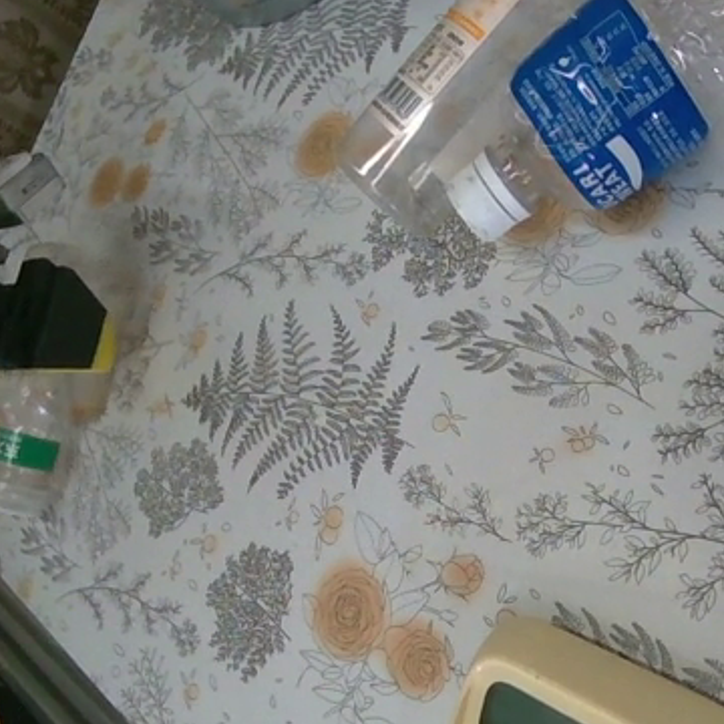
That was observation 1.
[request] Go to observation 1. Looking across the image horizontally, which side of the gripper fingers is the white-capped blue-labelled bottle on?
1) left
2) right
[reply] 2
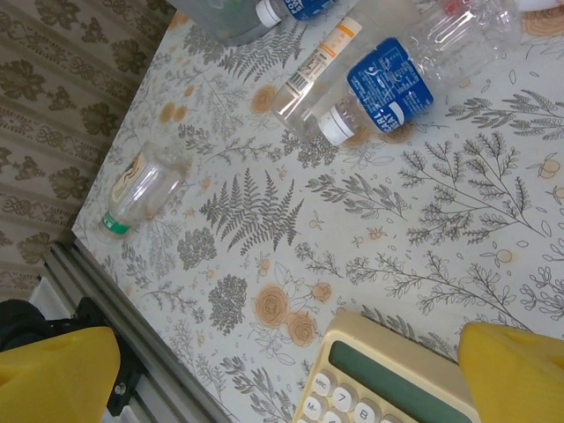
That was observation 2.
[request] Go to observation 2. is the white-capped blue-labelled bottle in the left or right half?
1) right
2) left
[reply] 1
